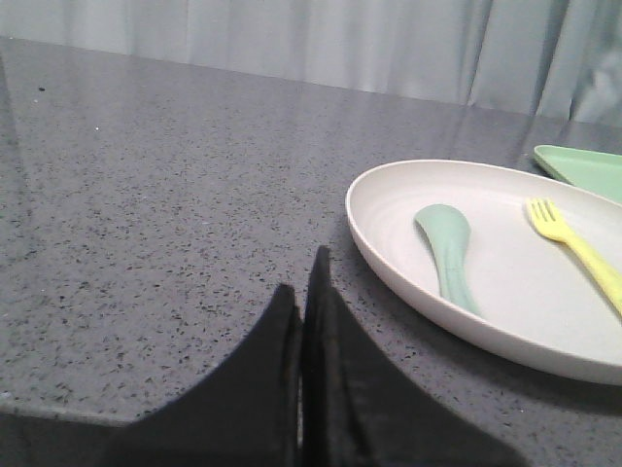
Give me the direct distance from the plate seen at column 449, row 247 to pixel column 508, row 257. Around 0.046 meters.
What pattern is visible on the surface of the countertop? The countertop has a fine speckled pattern.
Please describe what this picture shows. The picture shows a speckled grey countertop bearing a white plate with plastic utensils on it, a green object at the right edge, and a dark gripper in the foreground.
Checking: how far is pixel column 472, row 170 from pixel column 325, row 391? About 0.336 meters, straight-line.
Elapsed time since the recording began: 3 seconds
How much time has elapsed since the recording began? The elapsed time is 3 seconds.
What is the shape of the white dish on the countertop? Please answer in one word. Round
